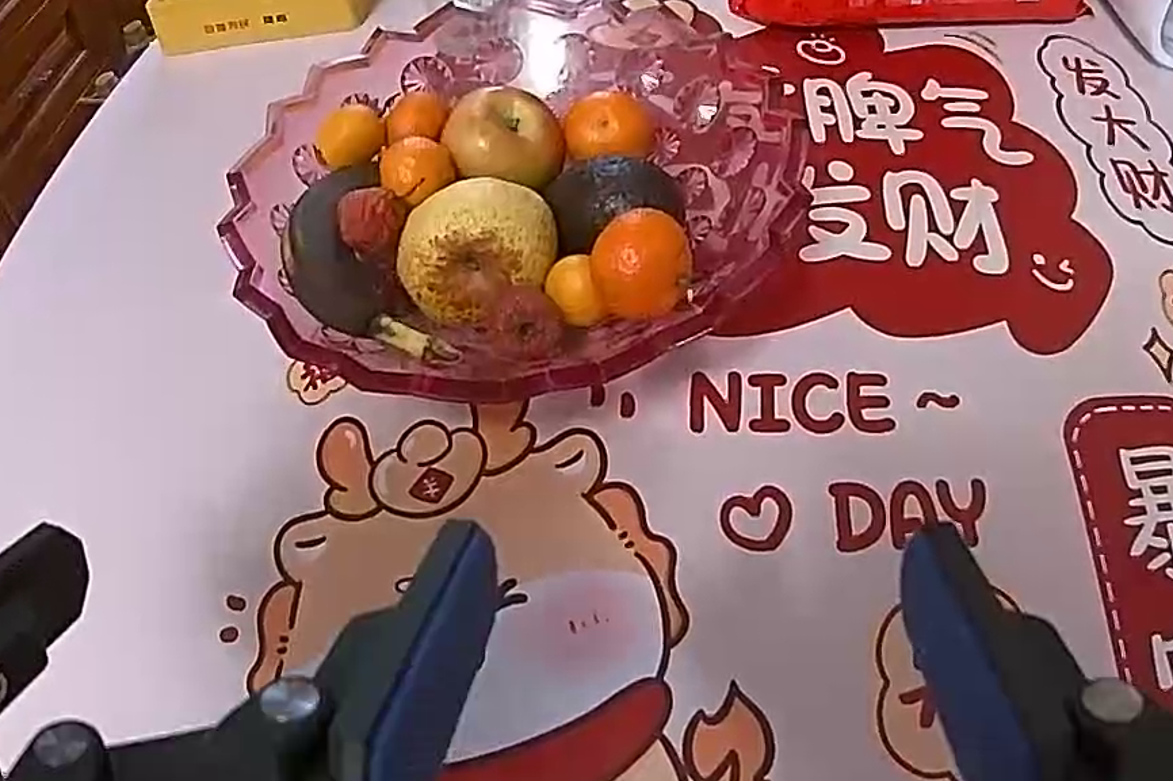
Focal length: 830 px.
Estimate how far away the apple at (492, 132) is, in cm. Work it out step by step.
True size ~ 6.0 cm
Edge pixels: (446, 124), (562, 144)
Size in the image = sqrt((562 - 446)**2 + (144 - 124)**2) = 118 px
Distance from the camera = focal length * true size / size in the image = 830 * 6.0 / 118 = 42.2 cm
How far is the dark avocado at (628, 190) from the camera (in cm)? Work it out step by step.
True size ~ 5.5 cm
Edge pixels: (555, 216), (669, 176)
Size in the image = sqrt((669 - 555)**2 + (216 - 176)**2) = 121 px
Distance from the camera = focal length * true size / size in the image = 830 * 5.5 / 121 = 37.7 cm
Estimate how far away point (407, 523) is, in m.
0.326
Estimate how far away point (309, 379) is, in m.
0.367
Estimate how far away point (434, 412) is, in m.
0.360
